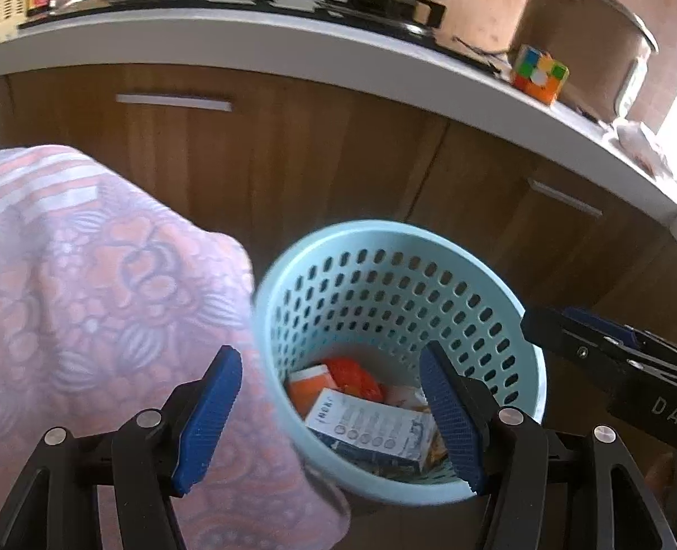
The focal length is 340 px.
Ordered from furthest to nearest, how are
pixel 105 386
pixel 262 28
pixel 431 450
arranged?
pixel 431 450 → pixel 262 28 → pixel 105 386

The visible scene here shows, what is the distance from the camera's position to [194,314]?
18.5 cm

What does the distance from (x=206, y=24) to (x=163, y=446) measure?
334mm

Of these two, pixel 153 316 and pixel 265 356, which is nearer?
pixel 153 316

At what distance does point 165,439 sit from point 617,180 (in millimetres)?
511

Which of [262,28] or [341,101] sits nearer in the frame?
[262,28]

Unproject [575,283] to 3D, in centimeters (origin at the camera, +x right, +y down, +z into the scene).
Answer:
(41.3, 1.8, 49.8)

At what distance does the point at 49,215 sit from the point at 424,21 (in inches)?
24.29

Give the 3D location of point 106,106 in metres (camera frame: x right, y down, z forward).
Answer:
(-0.275, -0.199, 0.304)

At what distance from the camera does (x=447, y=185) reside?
385mm

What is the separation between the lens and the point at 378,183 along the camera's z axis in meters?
0.39

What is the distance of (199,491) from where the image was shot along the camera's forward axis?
12.5cm

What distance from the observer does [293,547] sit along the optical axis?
121mm

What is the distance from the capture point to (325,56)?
0.27m

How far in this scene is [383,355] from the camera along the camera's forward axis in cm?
47.8

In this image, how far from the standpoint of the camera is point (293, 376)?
40.6 cm

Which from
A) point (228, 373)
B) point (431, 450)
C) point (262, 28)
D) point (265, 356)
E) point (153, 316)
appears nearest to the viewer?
point (228, 373)

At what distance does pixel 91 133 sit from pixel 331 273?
358 millimetres

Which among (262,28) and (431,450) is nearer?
(262,28)

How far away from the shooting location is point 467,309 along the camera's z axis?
0.37 metres

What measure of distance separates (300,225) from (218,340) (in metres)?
0.28

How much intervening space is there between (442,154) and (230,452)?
346mm

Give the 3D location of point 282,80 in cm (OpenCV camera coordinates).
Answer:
(-5.4, -19.1, 29.6)
